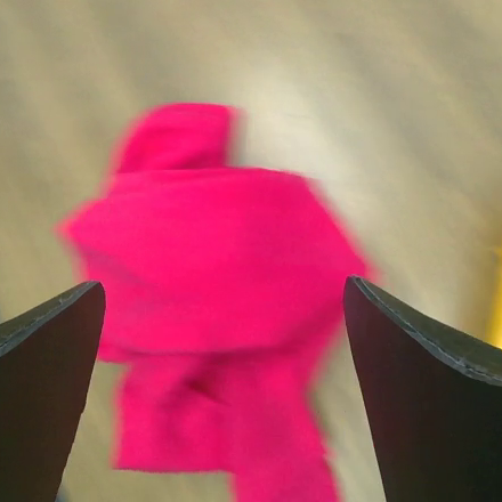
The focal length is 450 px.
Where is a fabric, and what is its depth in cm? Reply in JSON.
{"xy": [221, 262], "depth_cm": 28.1}
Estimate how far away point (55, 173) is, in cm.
41.5
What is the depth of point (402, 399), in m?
0.098
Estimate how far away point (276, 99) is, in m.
0.365
